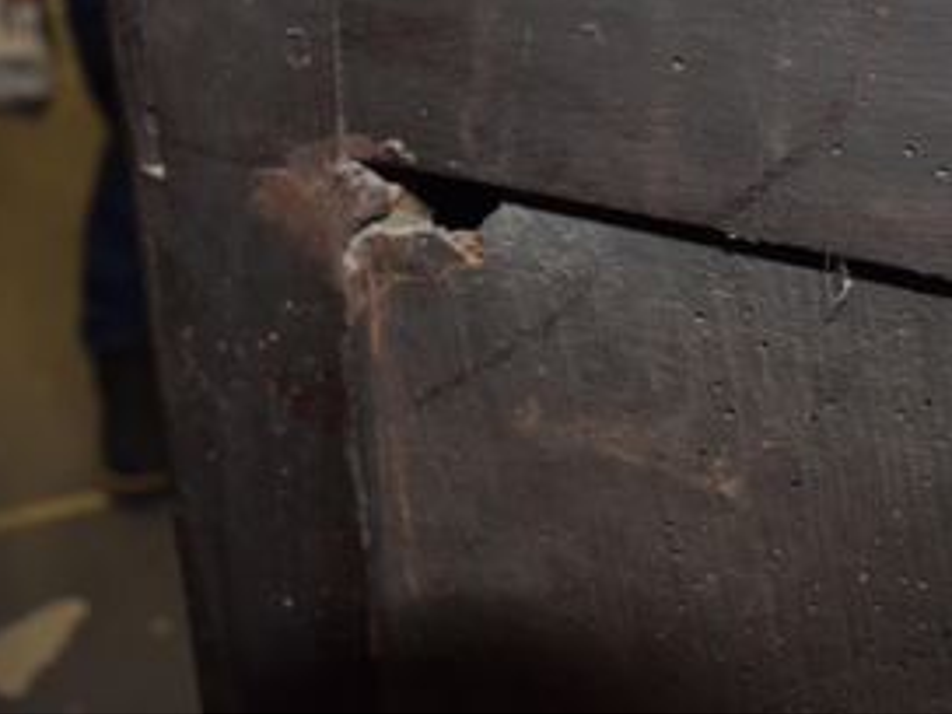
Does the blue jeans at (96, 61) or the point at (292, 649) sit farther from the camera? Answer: blue jeans at (96, 61)
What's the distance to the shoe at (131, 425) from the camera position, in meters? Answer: 2.27
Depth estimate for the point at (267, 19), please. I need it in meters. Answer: 1.30
